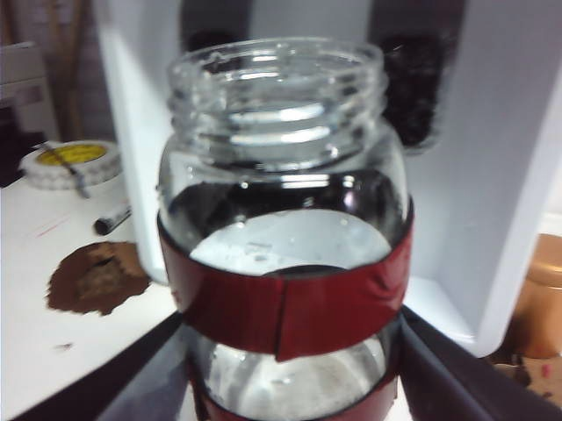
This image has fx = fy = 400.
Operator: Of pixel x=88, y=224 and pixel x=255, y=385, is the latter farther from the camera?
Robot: no
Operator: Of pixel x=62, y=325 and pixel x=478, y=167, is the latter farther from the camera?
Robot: no
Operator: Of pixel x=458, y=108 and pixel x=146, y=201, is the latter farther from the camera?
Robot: yes
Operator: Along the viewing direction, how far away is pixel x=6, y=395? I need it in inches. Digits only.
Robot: 9.1
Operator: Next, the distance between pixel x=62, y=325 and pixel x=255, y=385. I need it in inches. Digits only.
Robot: 9.9
